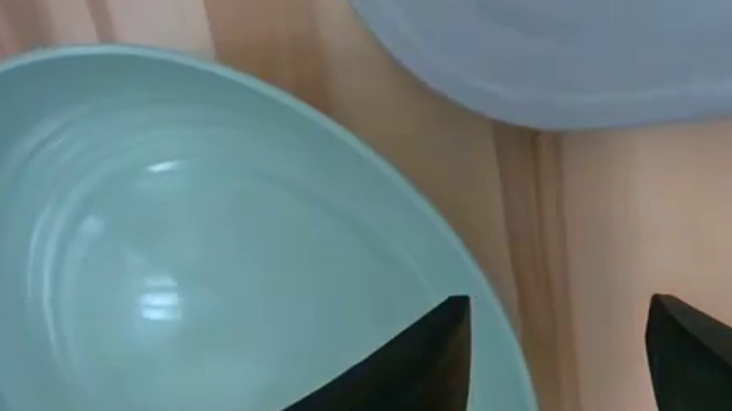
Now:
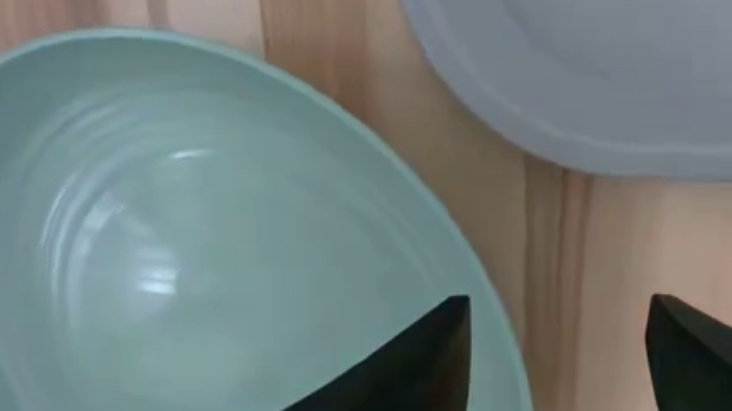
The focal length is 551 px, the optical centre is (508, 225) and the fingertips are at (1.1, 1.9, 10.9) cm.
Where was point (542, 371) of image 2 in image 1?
[542, 350]
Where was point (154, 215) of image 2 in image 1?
[143, 234]
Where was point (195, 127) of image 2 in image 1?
[167, 138]
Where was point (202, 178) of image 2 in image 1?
[184, 191]
